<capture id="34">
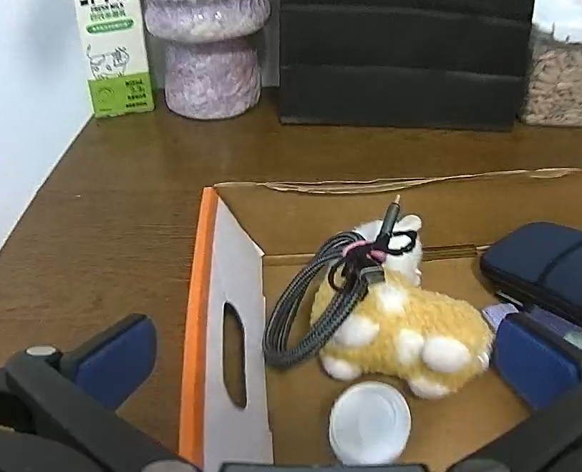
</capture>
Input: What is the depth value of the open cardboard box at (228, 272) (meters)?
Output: roughly 0.316 metres
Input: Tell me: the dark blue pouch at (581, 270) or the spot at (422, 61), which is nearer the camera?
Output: the dark blue pouch at (581, 270)
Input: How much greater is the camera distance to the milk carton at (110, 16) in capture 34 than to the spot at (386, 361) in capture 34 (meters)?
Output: roughly 0.230 metres
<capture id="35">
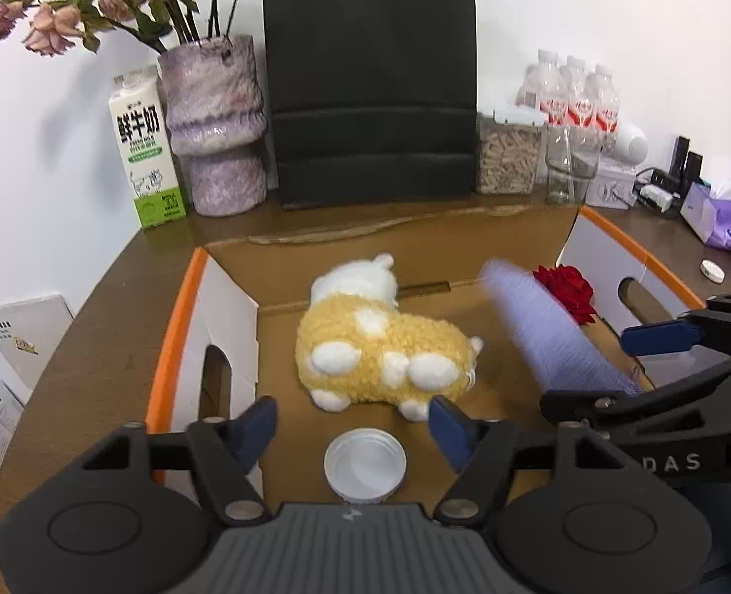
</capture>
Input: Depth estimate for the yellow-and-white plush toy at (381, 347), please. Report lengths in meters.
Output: roughly 0.190 metres
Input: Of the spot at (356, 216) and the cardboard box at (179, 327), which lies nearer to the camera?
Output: the cardboard box at (179, 327)
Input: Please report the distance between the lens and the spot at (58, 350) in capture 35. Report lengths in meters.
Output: roughly 0.265 metres
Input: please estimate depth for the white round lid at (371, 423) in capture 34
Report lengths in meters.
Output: roughly 0.254 metres
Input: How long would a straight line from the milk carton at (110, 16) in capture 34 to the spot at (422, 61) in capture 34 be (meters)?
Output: roughly 0.331 metres
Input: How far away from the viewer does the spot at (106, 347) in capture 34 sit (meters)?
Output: roughly 0.117 metres
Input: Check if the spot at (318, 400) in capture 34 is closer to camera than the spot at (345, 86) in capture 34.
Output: yes
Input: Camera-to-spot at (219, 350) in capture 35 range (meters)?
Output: roughly 0.202 metres
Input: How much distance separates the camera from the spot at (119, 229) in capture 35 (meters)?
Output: roughly 0.566 metres
